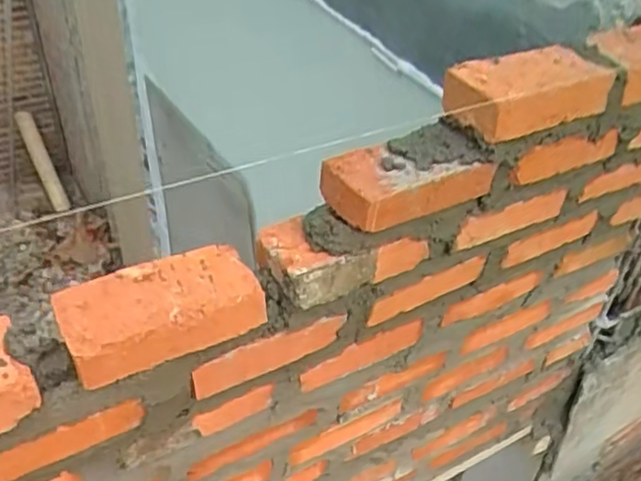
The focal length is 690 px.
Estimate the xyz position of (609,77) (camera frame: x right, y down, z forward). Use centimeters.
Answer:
(27.4, -15.5, 64.6)

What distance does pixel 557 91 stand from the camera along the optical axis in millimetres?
614

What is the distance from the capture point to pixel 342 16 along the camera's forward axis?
1.335 metres

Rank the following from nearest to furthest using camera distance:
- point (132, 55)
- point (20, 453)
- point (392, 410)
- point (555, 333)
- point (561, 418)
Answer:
point (20, 453)
point (392, 410)
point (555, 333)
point (561, 418)
point (132, 55)

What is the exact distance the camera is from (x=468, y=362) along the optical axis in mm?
873

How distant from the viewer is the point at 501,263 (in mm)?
760

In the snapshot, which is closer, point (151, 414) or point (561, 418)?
point (151, 414)

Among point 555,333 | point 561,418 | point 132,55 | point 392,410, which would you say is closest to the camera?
point 392,410

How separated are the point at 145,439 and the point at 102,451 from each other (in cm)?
3.8

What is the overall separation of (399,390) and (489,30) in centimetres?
54.3

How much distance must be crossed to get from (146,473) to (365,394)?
255 mm

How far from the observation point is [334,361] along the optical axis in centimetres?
70.3

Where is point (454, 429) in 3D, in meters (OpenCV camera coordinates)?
(0.195, 0.276, 0.984)

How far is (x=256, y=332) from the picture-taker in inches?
24.46

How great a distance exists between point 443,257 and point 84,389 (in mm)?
353

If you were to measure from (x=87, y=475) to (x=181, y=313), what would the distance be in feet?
0.595

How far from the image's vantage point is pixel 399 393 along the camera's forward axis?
2.706 feet

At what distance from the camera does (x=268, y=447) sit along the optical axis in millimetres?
737

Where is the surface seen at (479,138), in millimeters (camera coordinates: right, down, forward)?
(147, -94, 632)

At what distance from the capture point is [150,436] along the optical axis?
62.3 cm

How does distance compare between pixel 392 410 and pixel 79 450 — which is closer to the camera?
pixel 79 450

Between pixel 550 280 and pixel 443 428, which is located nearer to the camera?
pixel 550 280

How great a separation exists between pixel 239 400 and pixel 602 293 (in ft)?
1.902
